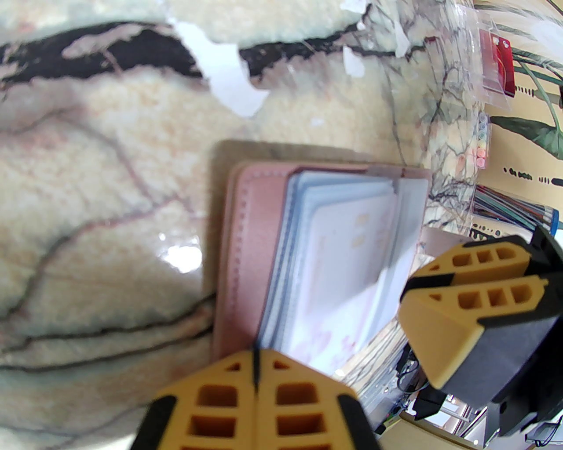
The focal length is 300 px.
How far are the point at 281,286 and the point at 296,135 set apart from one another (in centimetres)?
4.4

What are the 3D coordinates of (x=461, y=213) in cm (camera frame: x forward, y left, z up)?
(33.3, -28.9, 0.3)

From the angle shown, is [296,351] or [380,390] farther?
[380,390]

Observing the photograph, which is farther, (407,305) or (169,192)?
(407,305)

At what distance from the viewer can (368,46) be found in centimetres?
9.7

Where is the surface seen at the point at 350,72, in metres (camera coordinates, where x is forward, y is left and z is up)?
(0.093, -0.035, 0.052)

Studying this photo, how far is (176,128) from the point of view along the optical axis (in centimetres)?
5.9

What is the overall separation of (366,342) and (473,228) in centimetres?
59.8

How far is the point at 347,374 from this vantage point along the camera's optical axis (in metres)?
0.177

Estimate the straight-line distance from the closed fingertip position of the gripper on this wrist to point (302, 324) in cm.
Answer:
2.3

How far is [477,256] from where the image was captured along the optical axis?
9.7cm

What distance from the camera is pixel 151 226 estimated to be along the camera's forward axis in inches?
2.42

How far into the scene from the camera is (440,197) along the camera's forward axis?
218 mm

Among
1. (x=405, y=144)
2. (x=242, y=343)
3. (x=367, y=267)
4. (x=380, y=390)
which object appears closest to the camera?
(x=242, y=343)

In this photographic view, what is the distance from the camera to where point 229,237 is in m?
0.070

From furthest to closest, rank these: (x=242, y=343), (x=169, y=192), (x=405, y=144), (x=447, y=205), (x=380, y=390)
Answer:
(x=380, y=390), (x=447, y=205), (x=405, y=144), (x=242, y=343), (x=169, y=192)

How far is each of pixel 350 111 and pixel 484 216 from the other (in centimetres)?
53.7

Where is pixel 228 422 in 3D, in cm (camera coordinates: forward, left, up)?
(5.5, 0.6, -4.8)

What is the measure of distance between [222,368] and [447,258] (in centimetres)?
10.1

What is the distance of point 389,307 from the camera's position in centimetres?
15.9

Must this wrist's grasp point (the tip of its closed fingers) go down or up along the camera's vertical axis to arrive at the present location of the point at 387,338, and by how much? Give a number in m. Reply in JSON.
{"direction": "down", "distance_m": 0.061}

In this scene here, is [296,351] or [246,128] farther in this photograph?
[296,351]

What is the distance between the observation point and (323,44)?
0.081 metres

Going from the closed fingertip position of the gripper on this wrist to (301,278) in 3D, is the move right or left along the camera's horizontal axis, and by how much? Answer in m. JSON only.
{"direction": "right", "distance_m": 0.019}

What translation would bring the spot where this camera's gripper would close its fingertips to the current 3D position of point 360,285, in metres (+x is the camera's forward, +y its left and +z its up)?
(0.022, -0.049, 0.017)

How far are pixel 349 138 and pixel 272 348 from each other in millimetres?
78

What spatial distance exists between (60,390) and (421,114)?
209mm
